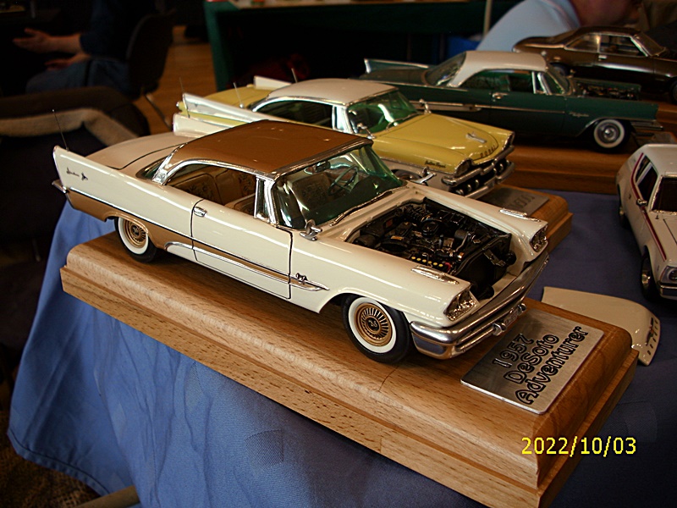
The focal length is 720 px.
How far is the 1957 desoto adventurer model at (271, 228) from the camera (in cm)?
30.9
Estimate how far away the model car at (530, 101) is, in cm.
49.5
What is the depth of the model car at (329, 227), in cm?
30.9
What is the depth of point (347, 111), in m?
0.394
